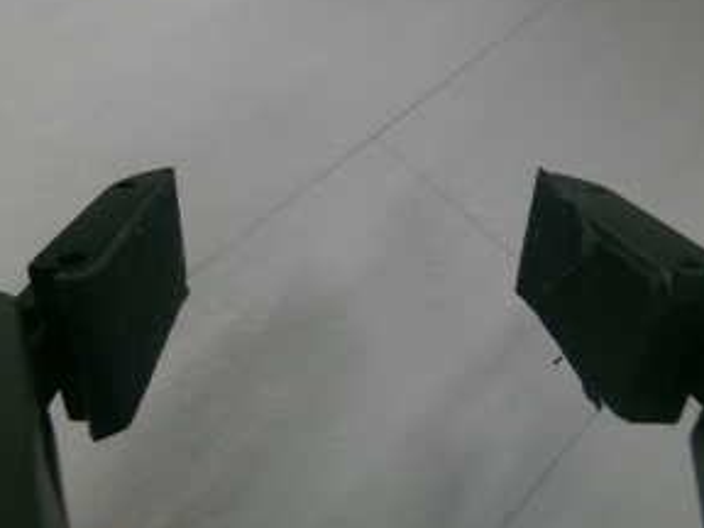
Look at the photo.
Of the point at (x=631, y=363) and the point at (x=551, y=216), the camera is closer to the point at (x=631, y=363).
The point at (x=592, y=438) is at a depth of 0.128 metres.
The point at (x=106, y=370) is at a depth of 0.078 metres.
